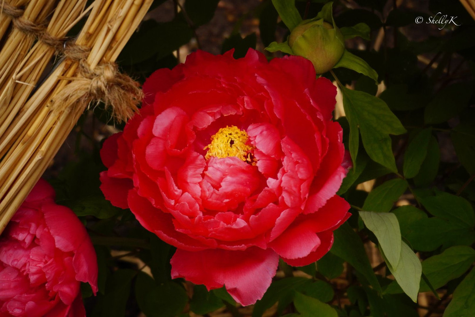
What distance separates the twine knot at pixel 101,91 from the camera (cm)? 43.1
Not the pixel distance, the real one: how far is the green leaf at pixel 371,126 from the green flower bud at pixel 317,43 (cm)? 8.2
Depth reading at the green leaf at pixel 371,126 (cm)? 52.3
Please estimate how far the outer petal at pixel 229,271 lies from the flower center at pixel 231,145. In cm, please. 10.6
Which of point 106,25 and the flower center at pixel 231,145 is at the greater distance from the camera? flower center at pixel 231,145
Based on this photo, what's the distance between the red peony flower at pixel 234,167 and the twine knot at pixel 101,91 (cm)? 12.5
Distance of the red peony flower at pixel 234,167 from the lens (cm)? 51.3
